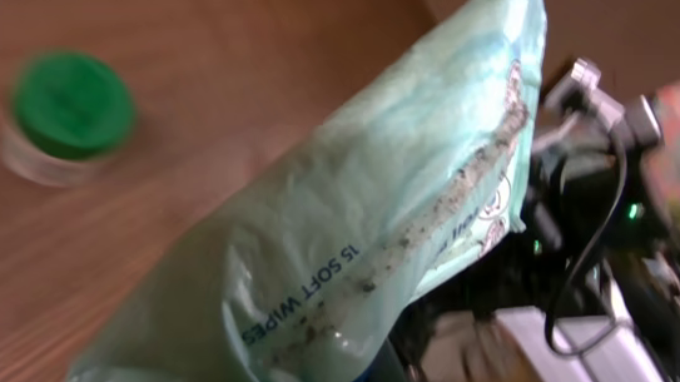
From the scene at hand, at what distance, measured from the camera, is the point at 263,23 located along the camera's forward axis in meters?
0.50

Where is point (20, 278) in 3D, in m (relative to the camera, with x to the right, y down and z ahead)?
(-0.215, 0.059, 0.262)

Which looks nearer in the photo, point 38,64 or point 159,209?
point 38,64

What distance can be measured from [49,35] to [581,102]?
43.6 cm

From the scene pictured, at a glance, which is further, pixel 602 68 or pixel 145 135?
pixel 602 68

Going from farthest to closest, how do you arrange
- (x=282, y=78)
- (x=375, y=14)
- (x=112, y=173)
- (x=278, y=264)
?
(x=375, y=14) > (x=282, y=78) > (x=112, y=173) > (x=278, y=264)

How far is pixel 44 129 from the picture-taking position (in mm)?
228

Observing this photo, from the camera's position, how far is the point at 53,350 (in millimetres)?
263

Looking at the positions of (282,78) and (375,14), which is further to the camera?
(375,14)

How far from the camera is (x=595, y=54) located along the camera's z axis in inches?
27.70

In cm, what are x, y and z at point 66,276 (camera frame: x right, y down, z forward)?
(-19.5, 6.1, 28.1)

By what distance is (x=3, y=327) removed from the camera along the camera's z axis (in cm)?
24.9

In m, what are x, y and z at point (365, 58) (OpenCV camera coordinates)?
(0.039, -0.208, 0.638)

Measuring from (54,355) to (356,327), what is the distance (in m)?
0.29

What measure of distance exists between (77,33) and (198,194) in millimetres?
172

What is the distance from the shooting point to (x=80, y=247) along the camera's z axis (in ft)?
0.96

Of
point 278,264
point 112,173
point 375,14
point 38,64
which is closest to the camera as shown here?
point 278,264

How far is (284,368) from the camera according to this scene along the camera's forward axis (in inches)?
2.66

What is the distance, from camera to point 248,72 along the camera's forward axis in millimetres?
460

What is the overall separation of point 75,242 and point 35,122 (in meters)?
0.10

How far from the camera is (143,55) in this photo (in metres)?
0.38

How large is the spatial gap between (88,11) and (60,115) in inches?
6.76

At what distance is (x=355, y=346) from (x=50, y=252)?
294mm
